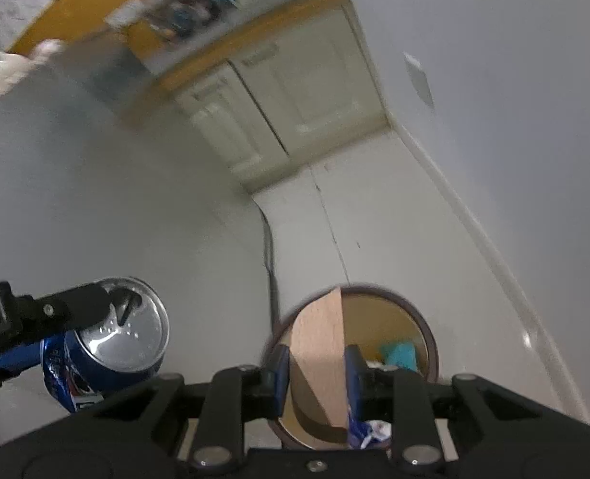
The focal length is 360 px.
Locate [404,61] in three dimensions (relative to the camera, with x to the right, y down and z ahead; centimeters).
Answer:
(22.4, -38.2, 66.7)

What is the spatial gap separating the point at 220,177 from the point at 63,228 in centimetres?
57.2

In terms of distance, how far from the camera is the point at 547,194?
35.1 centimetres

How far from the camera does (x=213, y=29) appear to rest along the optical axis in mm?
901

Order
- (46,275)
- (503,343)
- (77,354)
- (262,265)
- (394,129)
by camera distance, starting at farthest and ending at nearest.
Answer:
(394,129)
(262,265)
(503,343)
(46,275)
(77,354)

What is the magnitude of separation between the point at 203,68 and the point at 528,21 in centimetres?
83.5

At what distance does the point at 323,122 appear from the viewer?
1073 mm

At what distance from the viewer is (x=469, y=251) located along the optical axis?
725 millimetres

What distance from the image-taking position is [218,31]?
0.85 metres

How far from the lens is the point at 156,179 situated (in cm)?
63.7

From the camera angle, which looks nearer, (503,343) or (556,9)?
(556,9)

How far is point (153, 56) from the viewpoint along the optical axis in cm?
106.9

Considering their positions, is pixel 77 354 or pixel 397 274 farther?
pixel 397 274

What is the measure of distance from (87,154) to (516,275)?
75.9 centimetres

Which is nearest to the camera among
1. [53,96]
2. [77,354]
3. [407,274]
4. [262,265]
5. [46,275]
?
[77,354]

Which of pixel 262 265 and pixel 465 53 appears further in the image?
pixel 262 265

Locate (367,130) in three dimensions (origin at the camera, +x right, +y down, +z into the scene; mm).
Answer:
(230, -358, 1114)

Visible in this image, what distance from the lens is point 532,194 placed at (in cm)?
39.4

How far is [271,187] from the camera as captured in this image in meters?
1.20

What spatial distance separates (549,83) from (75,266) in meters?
0.56

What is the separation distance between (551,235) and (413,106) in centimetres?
50.8

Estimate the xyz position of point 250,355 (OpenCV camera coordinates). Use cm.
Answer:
(-9.0, 22.4, 66.9)

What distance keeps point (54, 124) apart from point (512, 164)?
65.9 cm
